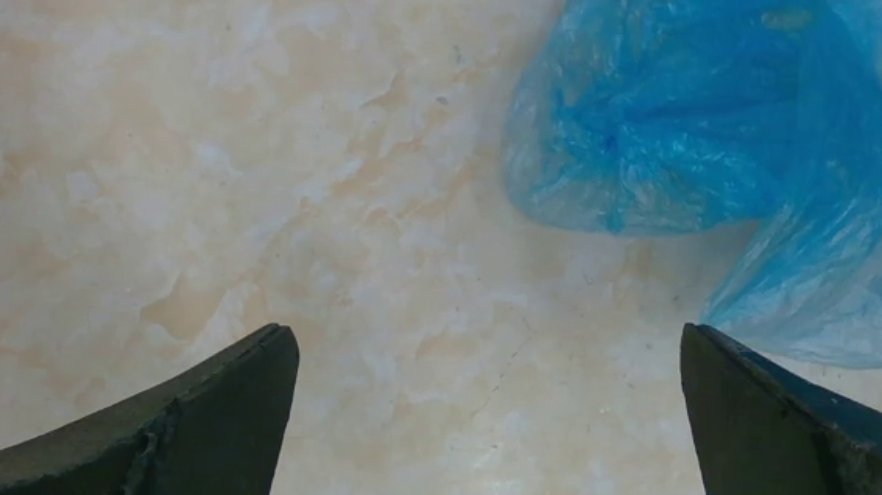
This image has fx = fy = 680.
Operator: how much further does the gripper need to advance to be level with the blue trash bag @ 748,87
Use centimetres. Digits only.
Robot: 17.3
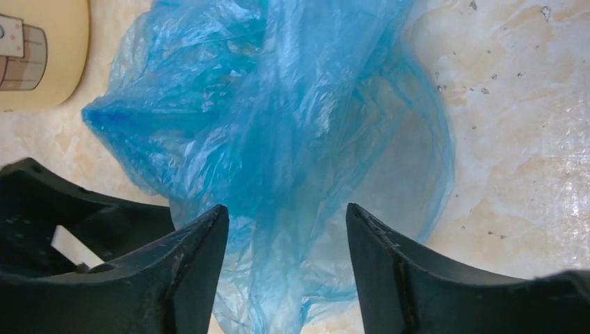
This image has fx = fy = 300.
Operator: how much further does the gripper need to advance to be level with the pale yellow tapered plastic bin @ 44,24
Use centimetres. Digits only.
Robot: 18.9
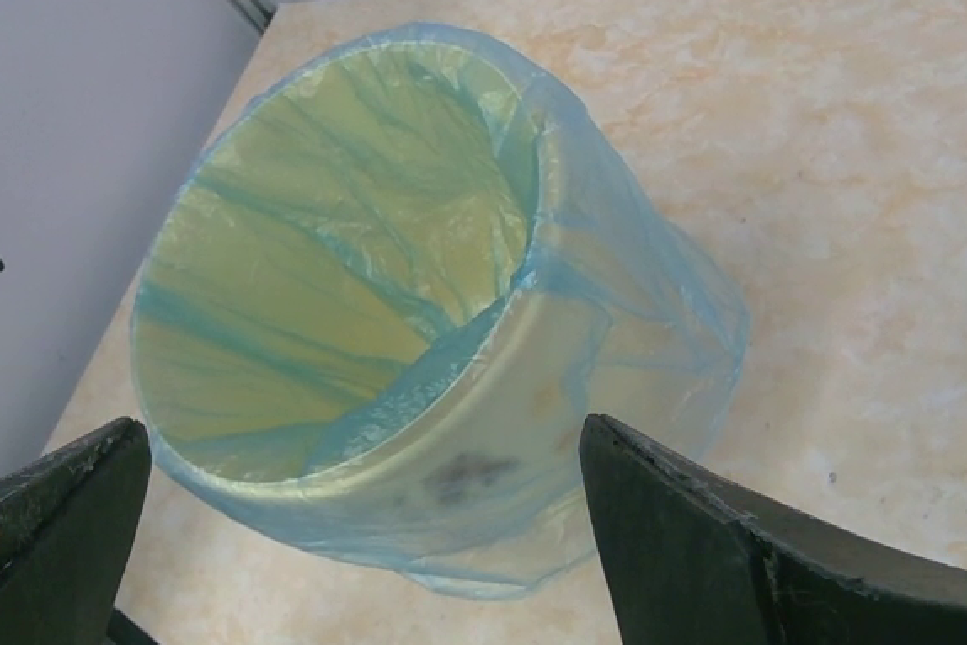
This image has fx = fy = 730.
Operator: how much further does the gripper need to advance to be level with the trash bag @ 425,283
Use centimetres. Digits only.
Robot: 25.4
